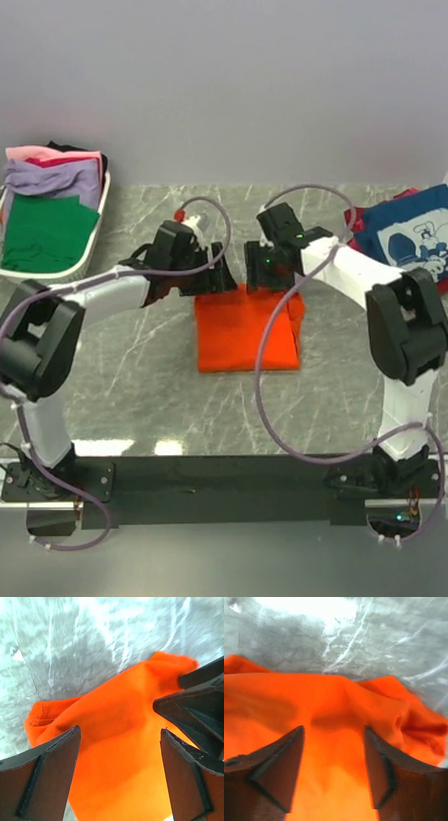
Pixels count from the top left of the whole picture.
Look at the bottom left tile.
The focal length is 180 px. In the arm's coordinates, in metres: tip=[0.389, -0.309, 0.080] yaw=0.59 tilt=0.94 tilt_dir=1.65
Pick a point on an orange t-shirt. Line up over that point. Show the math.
Orange t-shirt: at (118, 699)
Where the gripper would land: (101, 725)
Offset right in the picture ~ 0.018 m
Offset up in the picture ~ 0.024 m
Picture right, in the arm's axes = (cos(yaw), sin(yaw)) = (cos(0.59), sin(0.59)) = (0.831, 0.556)
Picture up, in the arm's axes = (-sin(yaw), cos(yaw)) = (-0.556, 0.831)
Move = offset right * picture right + offset up * picture up = 0.018 * (0.831, 0.556) + 0.024 * (-0.556, 0.831) = (0.002, 0.030) m
New position = tip + move = (0.389, -0.309) + (0.002, 0.030) = (0.391, -0.279) m
Length of the move = sqrt(0.002**2 + 0.030**2) = 0.030 m
Lined up to begin with (within 0.02 m)? 0.030 >= 0.02, so no
